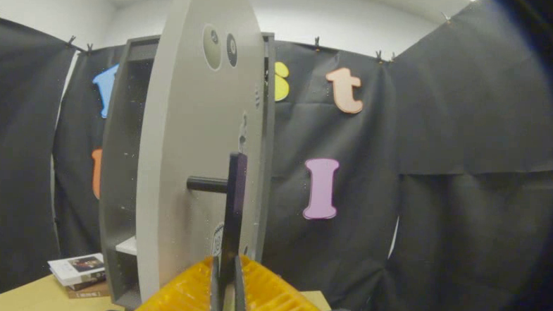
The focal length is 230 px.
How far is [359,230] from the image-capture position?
1.004 meters

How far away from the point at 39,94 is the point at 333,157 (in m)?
1.444

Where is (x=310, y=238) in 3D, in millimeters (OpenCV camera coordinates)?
(175, 431, 990)

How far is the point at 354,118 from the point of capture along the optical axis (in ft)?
3.509

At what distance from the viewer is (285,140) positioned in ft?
3.389

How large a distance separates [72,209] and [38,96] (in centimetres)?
67.8

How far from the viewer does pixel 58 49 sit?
0.599 meters

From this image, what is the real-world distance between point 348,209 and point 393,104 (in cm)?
67.9

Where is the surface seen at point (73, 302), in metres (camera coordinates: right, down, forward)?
(-0.503, 0.461, 0.277)

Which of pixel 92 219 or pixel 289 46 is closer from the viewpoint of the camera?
pixel 92 219

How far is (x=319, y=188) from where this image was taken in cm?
101.8

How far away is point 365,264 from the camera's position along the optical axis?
0.979 metres

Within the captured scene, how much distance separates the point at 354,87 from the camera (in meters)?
1.095

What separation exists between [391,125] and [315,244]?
2.564 feet

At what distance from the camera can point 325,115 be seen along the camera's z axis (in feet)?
3.488
